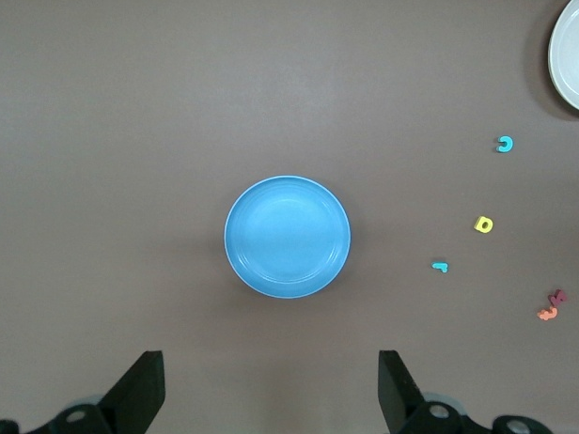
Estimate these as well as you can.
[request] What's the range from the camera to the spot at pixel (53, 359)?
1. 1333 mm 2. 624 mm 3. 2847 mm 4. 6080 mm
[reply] 2
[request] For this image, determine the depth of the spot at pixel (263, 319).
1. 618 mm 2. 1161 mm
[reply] 1
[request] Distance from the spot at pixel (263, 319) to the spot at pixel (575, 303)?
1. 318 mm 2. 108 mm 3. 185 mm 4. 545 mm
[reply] 4
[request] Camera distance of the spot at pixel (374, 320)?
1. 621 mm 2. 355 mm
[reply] 1
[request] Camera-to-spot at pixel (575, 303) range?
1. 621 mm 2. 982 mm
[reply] 1
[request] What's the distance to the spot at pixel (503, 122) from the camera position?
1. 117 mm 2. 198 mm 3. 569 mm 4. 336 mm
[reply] 3
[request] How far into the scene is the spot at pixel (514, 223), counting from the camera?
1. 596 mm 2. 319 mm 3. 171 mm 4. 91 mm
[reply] 1
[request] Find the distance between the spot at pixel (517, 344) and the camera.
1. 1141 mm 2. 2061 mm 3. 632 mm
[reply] 3
